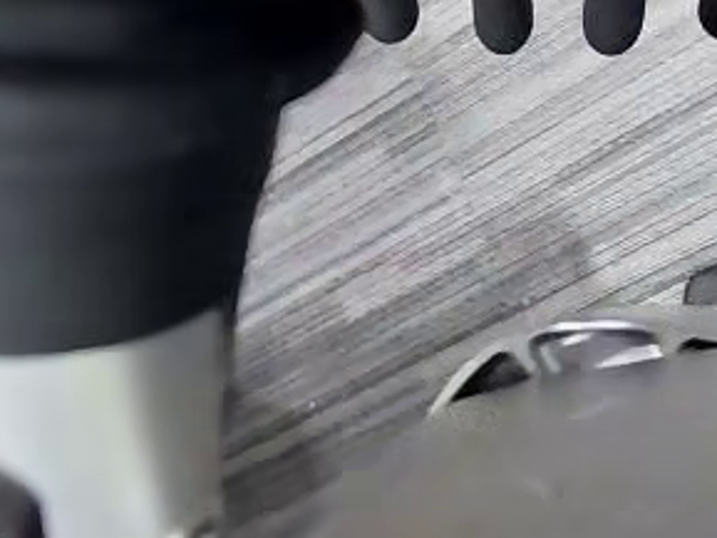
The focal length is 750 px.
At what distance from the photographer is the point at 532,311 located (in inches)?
23.84

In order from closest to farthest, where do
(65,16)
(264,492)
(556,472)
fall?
1. (65,16)
2. (556,472)
3. (264,492)

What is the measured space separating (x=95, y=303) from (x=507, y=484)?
62 mm

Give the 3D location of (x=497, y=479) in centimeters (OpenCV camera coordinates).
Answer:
(1.9, 2.9, 10.5)

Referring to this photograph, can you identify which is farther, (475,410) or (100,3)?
(475,410)

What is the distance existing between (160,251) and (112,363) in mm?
11

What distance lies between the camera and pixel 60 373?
0.223 ft

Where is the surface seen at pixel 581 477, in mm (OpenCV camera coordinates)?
(31, 29, 104)

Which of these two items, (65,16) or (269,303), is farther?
(269,303)

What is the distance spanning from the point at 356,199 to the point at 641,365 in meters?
0.539

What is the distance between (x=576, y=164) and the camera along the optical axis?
59.2 centimetres

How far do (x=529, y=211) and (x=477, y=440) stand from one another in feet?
1.675

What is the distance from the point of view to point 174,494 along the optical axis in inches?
3.05

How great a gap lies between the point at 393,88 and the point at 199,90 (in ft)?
2.107

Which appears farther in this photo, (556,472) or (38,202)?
(556,472)

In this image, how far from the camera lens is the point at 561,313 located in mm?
593

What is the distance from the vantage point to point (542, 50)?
24.09 inches

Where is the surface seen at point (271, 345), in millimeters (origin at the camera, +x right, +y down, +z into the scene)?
(-76, 68, 722)

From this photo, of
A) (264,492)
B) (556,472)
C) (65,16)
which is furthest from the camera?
(264,492)

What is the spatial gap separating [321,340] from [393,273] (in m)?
0.092

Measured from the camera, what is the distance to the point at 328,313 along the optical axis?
69.6cm

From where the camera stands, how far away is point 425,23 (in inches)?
26.29

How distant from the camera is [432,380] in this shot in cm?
64.4
